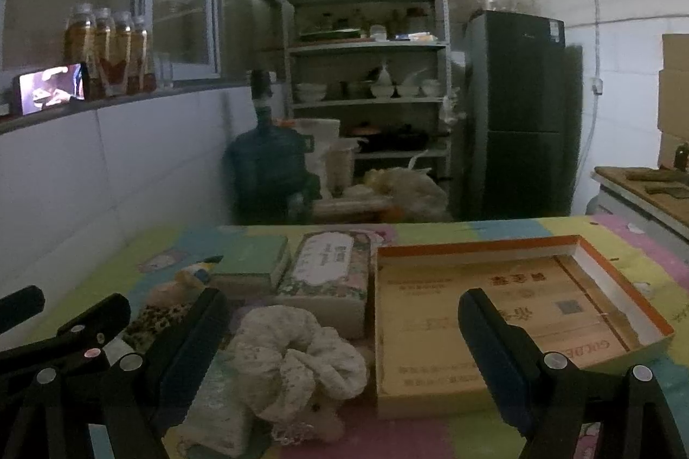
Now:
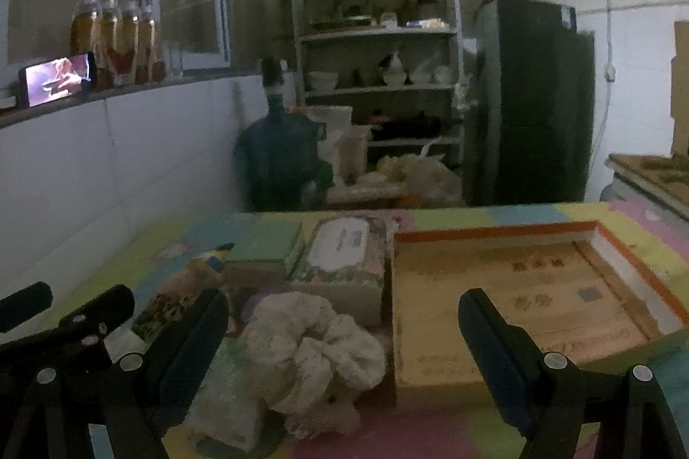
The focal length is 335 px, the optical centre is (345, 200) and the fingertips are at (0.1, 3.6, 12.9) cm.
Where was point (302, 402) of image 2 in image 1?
[287, 411]
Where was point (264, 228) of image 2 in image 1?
[251, 241]
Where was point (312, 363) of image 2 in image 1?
[296, 373]
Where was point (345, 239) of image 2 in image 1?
[329, 253]
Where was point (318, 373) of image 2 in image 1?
[302, 383]
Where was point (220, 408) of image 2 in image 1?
[209, 415]
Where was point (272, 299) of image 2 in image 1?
[258, 312]
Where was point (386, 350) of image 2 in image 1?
[368, 362]
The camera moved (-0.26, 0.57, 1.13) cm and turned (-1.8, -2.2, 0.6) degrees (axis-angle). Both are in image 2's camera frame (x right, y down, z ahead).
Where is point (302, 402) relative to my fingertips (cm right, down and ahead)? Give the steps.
In image 1: (287, 411)
Lens distortion: too large to triangulate
Depth ≈ 17.7 cm
Right of the camera ≈ -2.6 cm
Down from the camera ≈ 12.4 cm
Offset = (right, down, depth) − fingertips = (-2.6, 12.4, 17.7) − (0.1, 3.6, 12.9) = (-2.7, 8.8, 4.8) cm
If I closed now, would that point be between the fingertips? no
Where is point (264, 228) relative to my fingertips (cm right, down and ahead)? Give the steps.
In image 1: (251, 241)
Lens distortion: small
With the camera's turn undone = (251, 241) rotated by (1.8, 2.2, -0.6) degrees = (265, 231)
Disparity in y = 231 − 228 = 3 px, too small to triangulate
Depth ≈ 37.3 cm
Right of the camera ≈ -9.2 cm
Down from the camera ≈ 3.2 cm
Offset = (right, down, depth) − fingertips = (-9.2, 3.2, 37.3) − (0.1, 3.6, 12.9) = (-9.3, -0.4, 24.4) cm
If I closed now, would that point be between the fingertips? no
